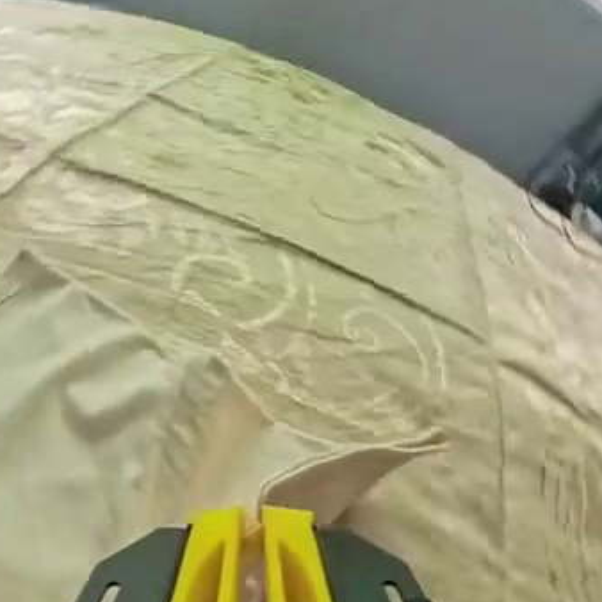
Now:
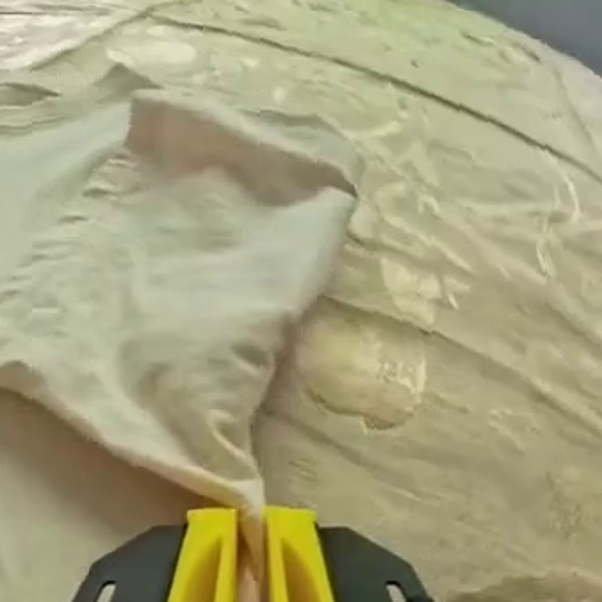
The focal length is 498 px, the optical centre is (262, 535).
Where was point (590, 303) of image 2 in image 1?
[434, 495]
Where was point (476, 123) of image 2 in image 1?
[362, 287]
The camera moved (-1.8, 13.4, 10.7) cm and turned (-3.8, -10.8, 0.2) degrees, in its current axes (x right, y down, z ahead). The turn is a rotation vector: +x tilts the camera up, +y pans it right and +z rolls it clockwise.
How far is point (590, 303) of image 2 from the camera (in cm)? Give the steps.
Same point in image 1: (434, 495)
Lens distortion: too large to triangulate
Estimated depth ≈ 37.3 cm
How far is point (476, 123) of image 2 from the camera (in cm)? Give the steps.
Same point in image 1: (362, 287)
Lens distortion: too large to triangulate
Estimated depth ≈ 46.9 cm
